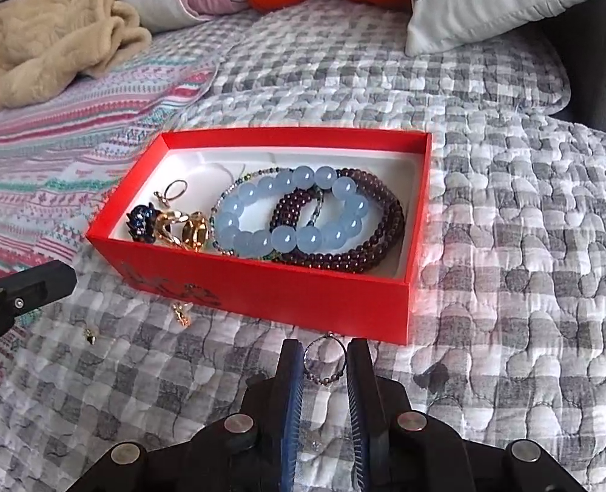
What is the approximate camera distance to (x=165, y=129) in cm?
40.2

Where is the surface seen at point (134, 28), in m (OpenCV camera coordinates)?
(-0.406, -0.516, 0.709)

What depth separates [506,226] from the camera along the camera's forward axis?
0.198 metres

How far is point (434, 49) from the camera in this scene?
36.9 cm

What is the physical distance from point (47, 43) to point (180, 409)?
3.460 feet

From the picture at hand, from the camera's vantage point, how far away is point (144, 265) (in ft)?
0.633

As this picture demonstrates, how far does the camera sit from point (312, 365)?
176mm

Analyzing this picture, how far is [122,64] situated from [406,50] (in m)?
0.624

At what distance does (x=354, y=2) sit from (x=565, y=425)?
27.65 inches

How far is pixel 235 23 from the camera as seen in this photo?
727 mm

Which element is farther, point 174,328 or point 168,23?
point 168,23

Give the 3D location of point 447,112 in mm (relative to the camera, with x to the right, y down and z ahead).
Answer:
(120, -114, 284)

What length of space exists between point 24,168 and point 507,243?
770 mm

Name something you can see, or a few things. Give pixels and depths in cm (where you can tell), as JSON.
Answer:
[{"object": "small dark-beaded ring", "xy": [324, 362]}, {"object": "red box", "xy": [276, 295], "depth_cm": 16.8}, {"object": "gold earring", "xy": [180, 313], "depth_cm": 21.1}, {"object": "dark red bead bracelet", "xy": [378, 239]}, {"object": "blue bead bracelet", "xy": [290, 209]}]

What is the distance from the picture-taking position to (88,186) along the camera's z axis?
0.416 meters

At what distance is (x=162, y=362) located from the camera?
0.194 meters

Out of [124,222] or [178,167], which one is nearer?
[124,222]

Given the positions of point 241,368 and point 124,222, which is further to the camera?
point 124,222
